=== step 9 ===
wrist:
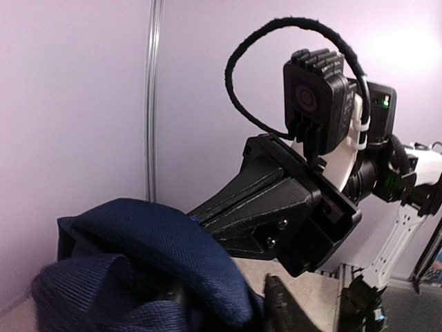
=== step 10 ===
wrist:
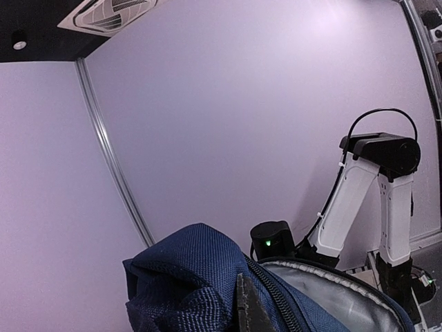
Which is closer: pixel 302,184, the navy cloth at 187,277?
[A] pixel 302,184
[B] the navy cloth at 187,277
B
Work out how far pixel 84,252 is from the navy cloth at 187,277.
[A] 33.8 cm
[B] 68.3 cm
B
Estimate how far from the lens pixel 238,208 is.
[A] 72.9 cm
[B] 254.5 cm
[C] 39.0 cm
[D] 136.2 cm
A
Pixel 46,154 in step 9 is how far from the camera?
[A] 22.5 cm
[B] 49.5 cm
B
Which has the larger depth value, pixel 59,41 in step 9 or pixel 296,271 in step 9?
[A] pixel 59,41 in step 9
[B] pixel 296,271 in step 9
A
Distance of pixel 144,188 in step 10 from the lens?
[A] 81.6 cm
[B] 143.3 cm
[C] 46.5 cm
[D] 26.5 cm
A
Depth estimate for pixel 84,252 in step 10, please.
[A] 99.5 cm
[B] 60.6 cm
B
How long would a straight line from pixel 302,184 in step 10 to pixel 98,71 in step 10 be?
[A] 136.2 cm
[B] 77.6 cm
B
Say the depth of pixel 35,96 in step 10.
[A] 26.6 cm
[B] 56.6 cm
B
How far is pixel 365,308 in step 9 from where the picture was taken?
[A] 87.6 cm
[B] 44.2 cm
B
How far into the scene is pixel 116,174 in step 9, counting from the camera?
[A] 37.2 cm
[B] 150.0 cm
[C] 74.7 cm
C
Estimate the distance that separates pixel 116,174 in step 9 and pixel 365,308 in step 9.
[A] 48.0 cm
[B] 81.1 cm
B
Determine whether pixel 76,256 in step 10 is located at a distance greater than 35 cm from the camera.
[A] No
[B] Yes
B
